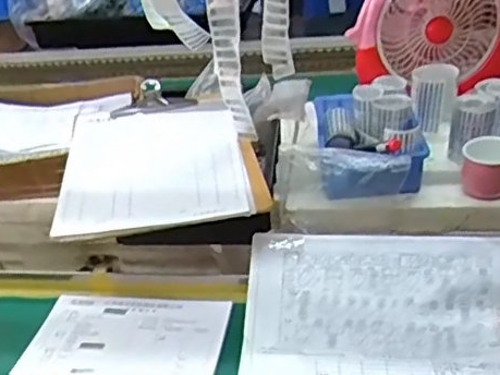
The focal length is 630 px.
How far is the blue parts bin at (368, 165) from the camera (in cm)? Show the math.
Edges: (318, 145), (428, 146)
Physical size ≈ 14.6 cm
Size in the image = √((428 - 318)² + (146 - 145)²) = 110 px
Distance from the camera = focal length × physical size / size in the image = 630 × 14.6 / 110 = 83.6 cm
